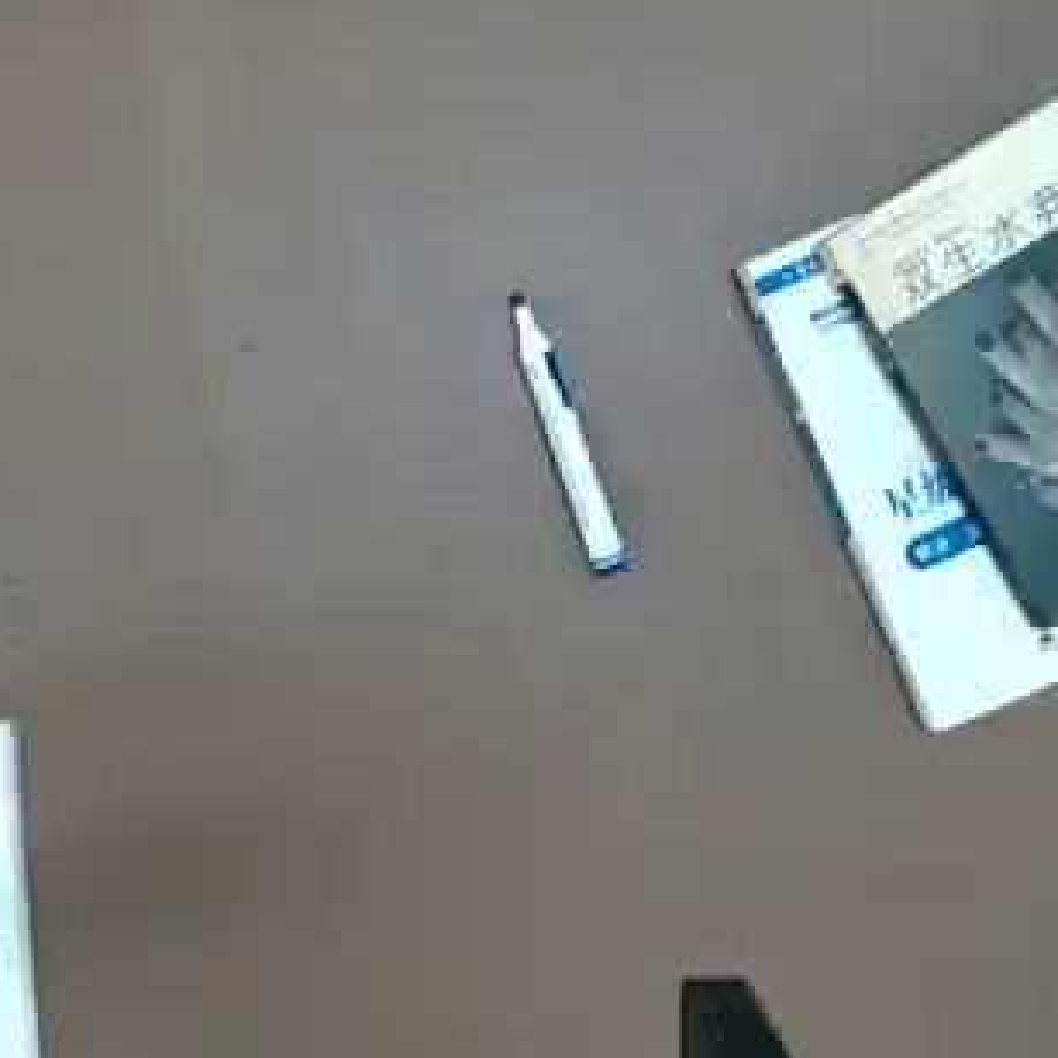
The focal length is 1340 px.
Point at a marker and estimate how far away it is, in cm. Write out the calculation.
Location: (570, 439)
Endpoints: (516, 292), (611, 570)
Apparent size = sqrt((611 - 516)^2 + (570 - 292)^2) = 294 px
True size: about 13.6 cm
Distance = focal length * true size / apparent size = 1340 * 13.6 / 294 = 62.0 cm
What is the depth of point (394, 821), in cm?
63.5
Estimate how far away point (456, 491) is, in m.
0.626
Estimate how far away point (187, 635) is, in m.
0.629
